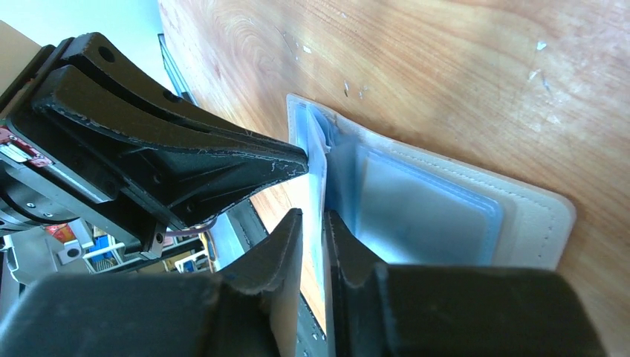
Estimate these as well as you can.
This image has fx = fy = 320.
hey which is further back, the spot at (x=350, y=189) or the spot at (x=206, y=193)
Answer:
spot at (x=206, y=193)
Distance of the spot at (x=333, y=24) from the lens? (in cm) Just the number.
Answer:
14.3
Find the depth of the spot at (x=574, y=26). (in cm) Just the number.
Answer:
6.9
